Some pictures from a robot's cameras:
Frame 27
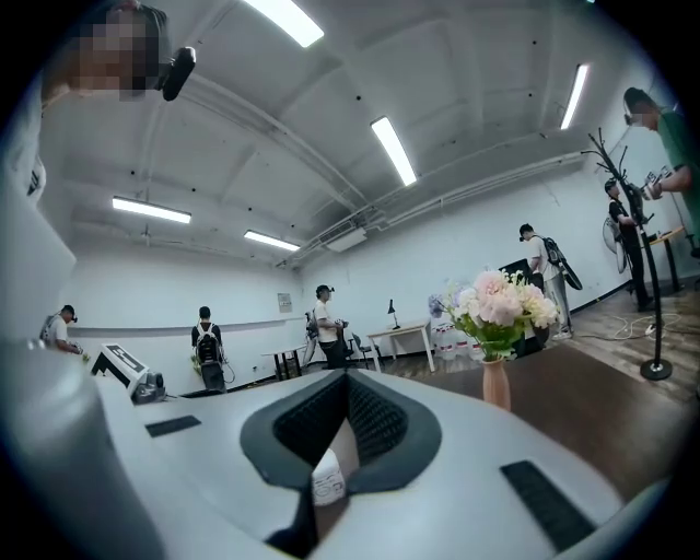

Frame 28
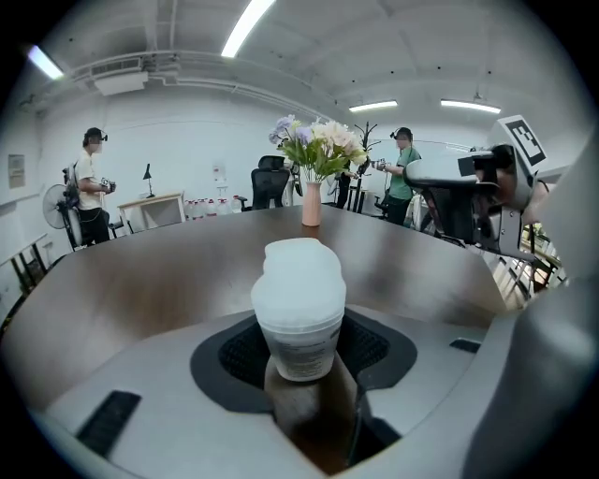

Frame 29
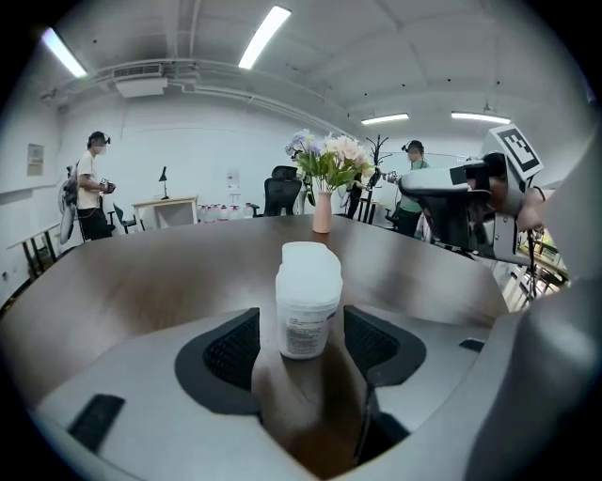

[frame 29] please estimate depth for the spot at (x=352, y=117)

Approx. 284 centimetres.

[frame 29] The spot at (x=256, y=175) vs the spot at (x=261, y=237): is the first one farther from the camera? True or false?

True.

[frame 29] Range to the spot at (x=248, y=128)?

Approx. 249 centimetres.

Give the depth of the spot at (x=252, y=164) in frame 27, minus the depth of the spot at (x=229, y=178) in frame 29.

-75 centimetres.

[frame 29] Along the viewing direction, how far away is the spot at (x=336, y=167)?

Approx. 35 centimetres.

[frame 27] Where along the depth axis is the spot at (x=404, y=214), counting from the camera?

Approx. 283 centimetres.

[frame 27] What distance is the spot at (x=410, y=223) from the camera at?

Approx. 327 centimetres.

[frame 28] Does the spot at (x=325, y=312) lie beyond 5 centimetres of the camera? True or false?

True.

